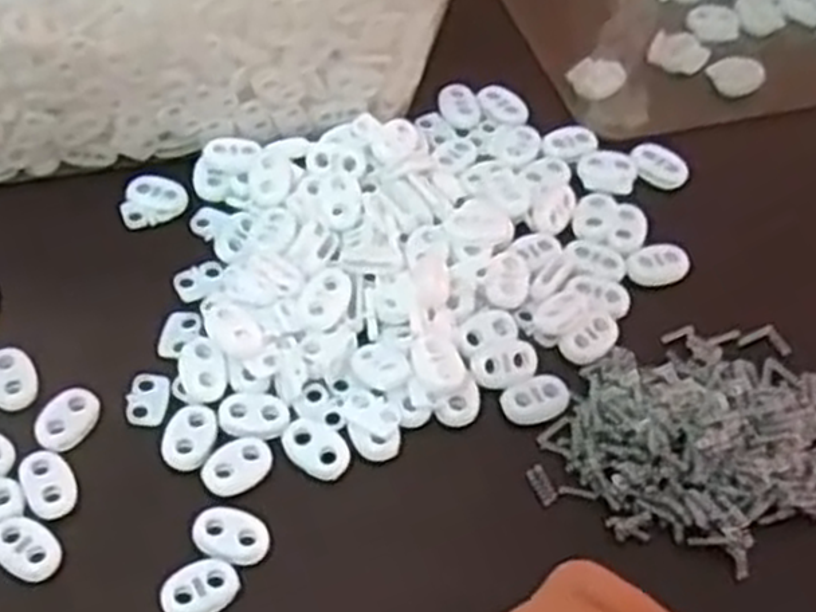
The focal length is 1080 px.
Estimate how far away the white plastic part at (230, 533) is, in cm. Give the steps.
Edges: (191, 536), (270, 536)
Real size ≈ 2.3 cm
Size in the image = 270 - 191 = 79 px
Distance from the camera = focal length × real size / size in the image = 1080 × 2.3 / 79 = 31.4 cm
